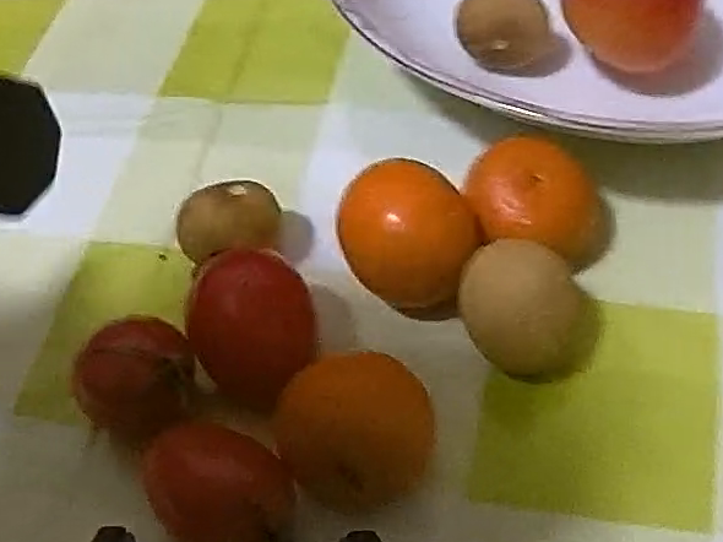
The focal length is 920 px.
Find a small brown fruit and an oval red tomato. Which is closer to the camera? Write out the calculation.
Small brown fruit: pixel (500, 22), depth ≈ 23.0 cm
Oval red tomato: pixel (221, 493), depth ≈ 17.8 cm
Compare the depths: 17.8 < 23.0
Answer: oval red tomato
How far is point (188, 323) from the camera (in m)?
0.205
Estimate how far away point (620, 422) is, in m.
0.188
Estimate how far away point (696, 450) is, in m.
0.179
